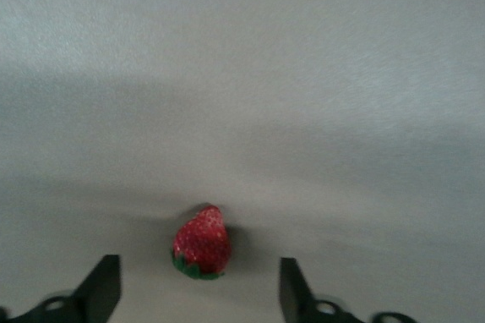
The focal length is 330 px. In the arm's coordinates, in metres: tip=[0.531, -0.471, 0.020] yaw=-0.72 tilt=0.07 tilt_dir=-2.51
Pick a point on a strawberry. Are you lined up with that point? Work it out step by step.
Strawberry: at (202, 246)
Spot straight below the gripper: (200, 276)
Offset right in the picture ≈ 0.001 m
Offset up in the picture ≈ 0.016 m
Picture right, in the arm's axes = (cos(yaw), sin(yaw)) = (cos(-0.72), sin(-0.72)) = (0.752, -0.659)
Picture up, in the arm's axes = (-sin(yaw), cos(yaw)) = (0.659, 0.752)
Move = offset right × picture right + offset up × picture up = 0.001 × (0.752, -0.659) + 0.016 × (0.659, 0.752) = (0.011, 0.011) m
New position = tip + move = (0.531, -0.471) + (0.011, 0.011) = (0.542, -0.460) m
Distance to move = √(0.011² + 0.011²) = 0.016 m
Lined up (within 0.02 m)? 0.016 < 0.02, so yes
